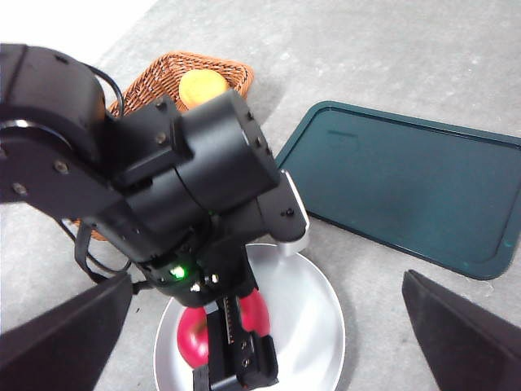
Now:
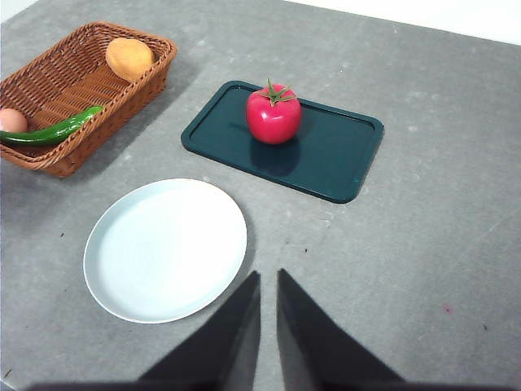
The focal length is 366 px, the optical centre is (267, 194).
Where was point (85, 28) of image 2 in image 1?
[160, 62]
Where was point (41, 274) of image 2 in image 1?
[116, 360]
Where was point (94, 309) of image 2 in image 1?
out of view
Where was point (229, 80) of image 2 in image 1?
[318, 100]
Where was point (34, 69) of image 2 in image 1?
hidden
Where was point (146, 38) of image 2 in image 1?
[221, 65]
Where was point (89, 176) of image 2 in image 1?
hidden
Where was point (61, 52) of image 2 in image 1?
[137, 92]
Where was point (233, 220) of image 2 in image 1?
[326, 303]
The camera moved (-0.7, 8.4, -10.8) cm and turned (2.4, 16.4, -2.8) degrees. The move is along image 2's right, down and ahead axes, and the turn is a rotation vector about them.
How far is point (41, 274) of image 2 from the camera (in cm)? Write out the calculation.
Match in image 1: (116, 360)
Lens distortion: small
Without the rotation = (116, 360) rotated by (-2.4, -16.4, 2.8) degrees = (-44, 401)
Parallax in y = 401 - 274 = 127 px
Pixels from centre = 401 - 194 = 207 px
Depth = (focal length · move down - pixels from centre · move ahead) / parallax = (366 · 8.4 - 207 · (-10.8)) / 127 = (3074.4 - (-2235.6)) / 127 = 5310 / 127 = 41.8 cm
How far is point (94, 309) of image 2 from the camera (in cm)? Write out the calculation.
Match in image 1: out of view, so can't triangulate
Depth by eye ≈ 39.8 cm
